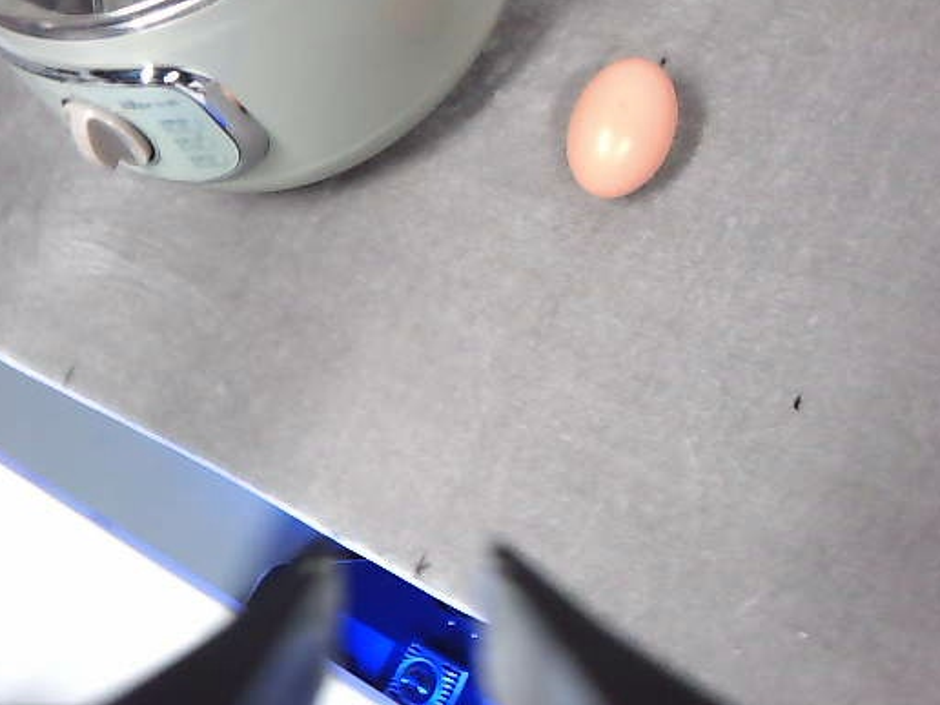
After the wrist spins the camera half a turn around its viewing axis, where would the egg at column 623, row 117 be relative to the knob: left or right?
a: right
b: left
b
Which direction, right or left from the camera's perspective, does the knob travel if someone pushes it directly away from the egg at column 623, row 117?
a: left
b: right
a
